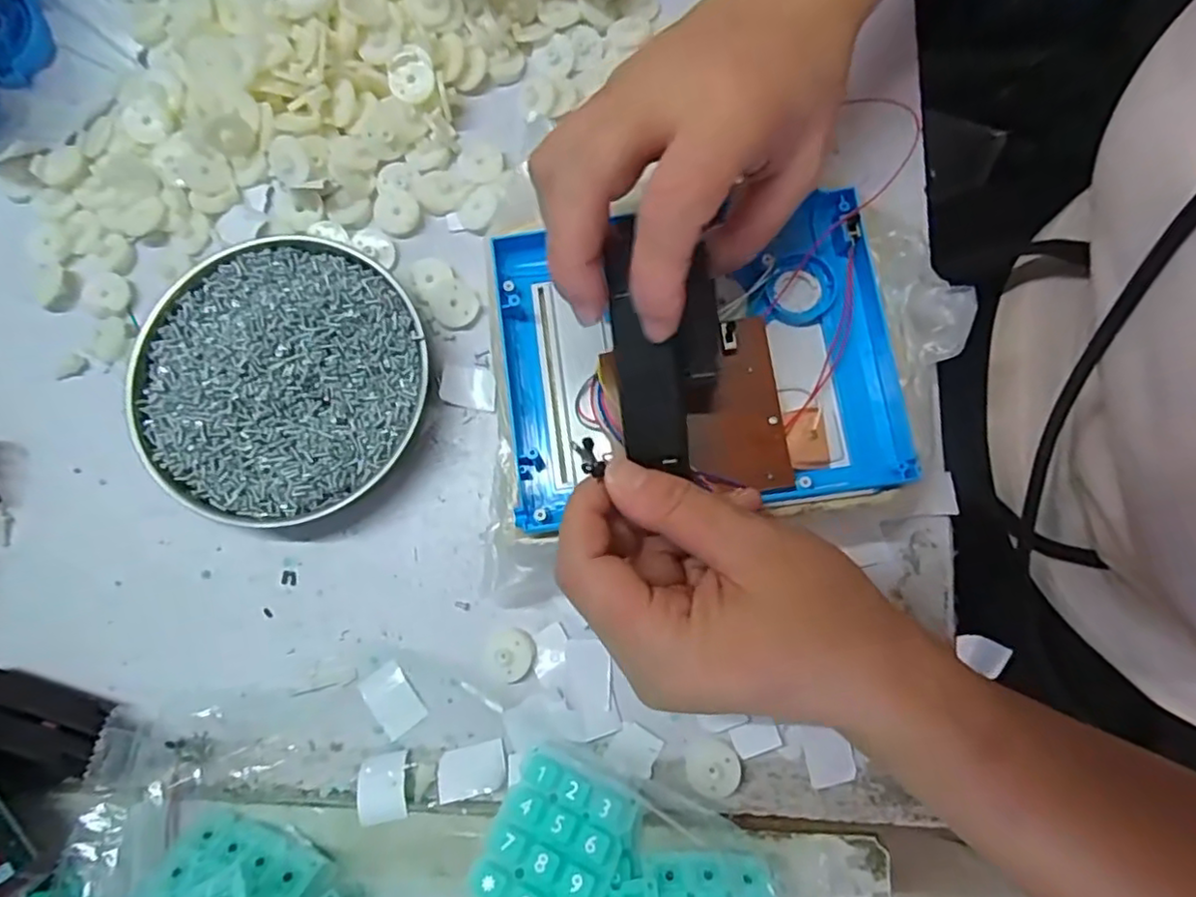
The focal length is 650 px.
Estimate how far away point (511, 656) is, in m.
0.286
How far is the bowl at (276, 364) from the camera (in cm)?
30.4
